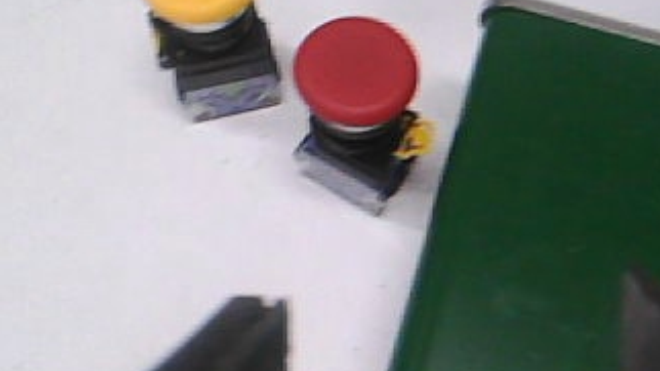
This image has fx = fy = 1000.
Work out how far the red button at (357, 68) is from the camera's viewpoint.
The depth is 30.2 cm.
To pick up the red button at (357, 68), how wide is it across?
Somewhere near 3.7 cm.
